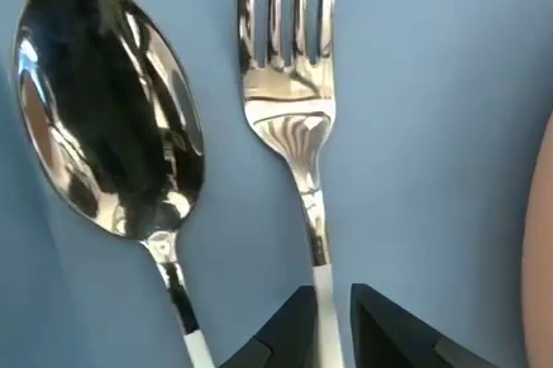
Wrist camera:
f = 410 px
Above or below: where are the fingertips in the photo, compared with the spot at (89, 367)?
Above.
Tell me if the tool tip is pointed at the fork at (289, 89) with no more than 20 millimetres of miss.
No.
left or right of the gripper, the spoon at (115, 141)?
Left.
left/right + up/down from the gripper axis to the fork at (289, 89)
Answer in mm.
12 millimetres left; 54 millimetres up.
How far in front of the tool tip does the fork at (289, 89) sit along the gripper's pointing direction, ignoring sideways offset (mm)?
14 millimetres.
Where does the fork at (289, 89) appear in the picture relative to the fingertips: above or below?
Above.
